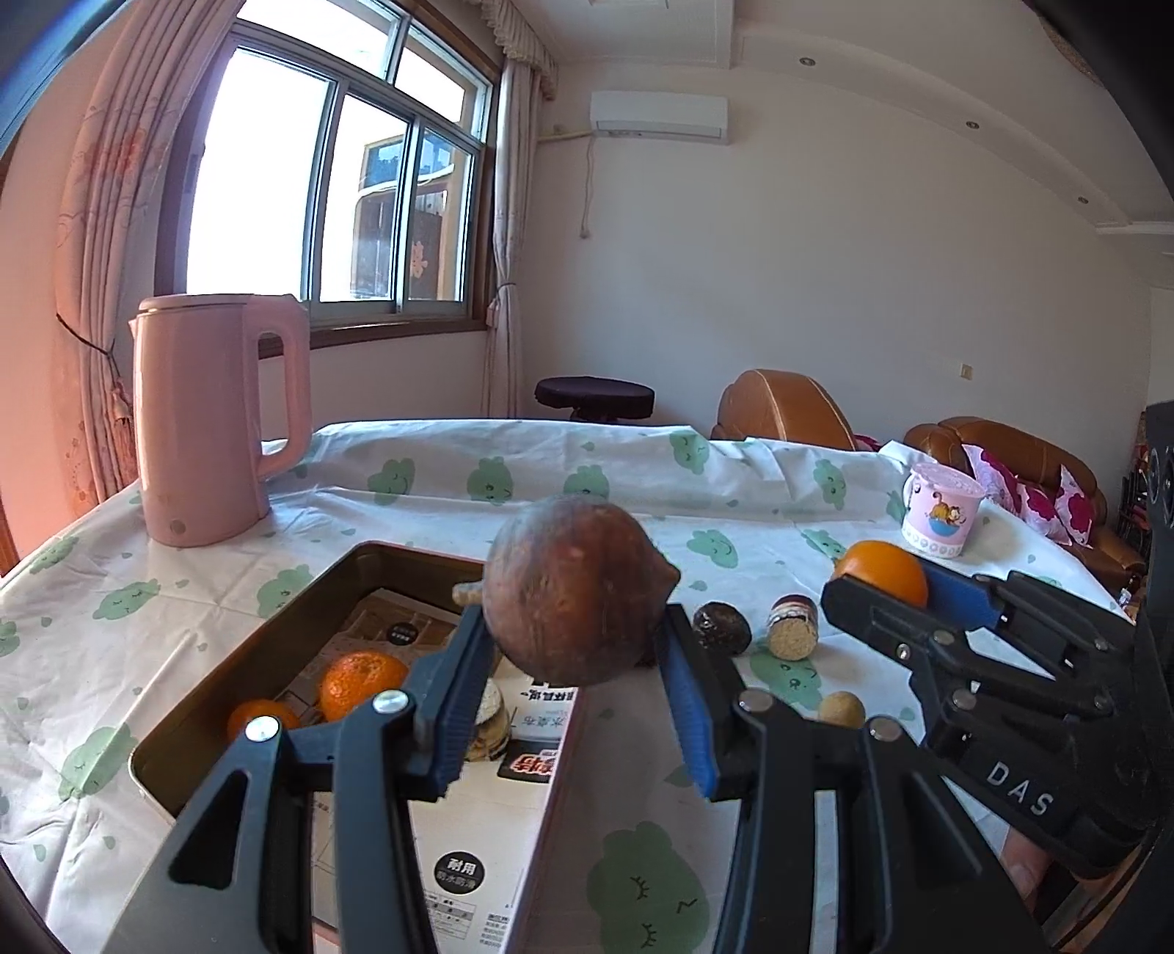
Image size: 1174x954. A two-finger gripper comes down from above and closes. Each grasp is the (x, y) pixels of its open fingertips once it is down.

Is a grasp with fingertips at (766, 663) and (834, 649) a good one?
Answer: No

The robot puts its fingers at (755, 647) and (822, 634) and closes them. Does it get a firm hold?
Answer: Yes

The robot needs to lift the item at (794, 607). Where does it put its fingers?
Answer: [[748, 626], [824, 644]]

